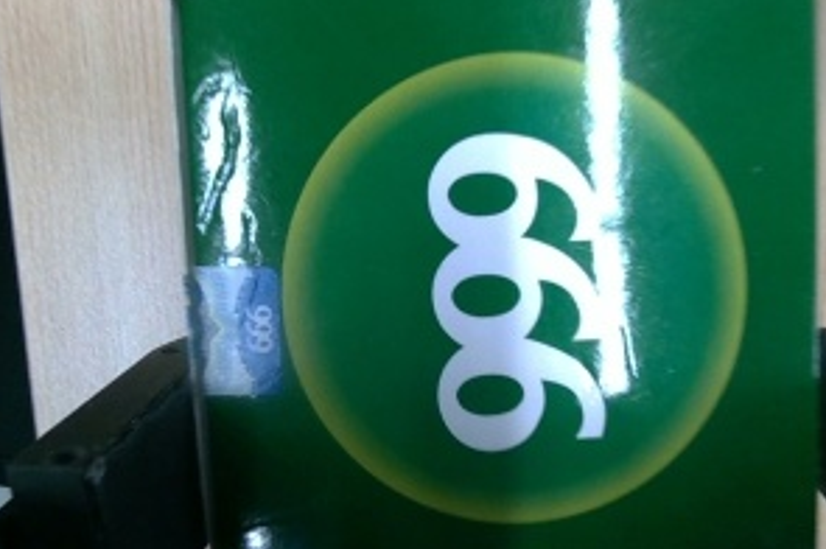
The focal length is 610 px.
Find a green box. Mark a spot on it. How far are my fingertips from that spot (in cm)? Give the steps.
Where the fingertips would meet: at (520, 354), depth ≈ 11.2 cm
Green box: at (499, 161), depth ≈ 6.9 cm
Forward = object depth - fingertip depth = 6.9 - 11.2 = -4.3 cm
Right of the fingertips ≈ -0.6 cm
Down from the fingertips ≈ -2.4 cm
Distance = √(forward² + right² + down²) = √((-4.3)² + (-0.6)² + (-2.4)²) = 5.0 cm
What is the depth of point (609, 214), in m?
0.07
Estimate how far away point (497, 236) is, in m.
0.07
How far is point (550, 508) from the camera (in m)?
0.07
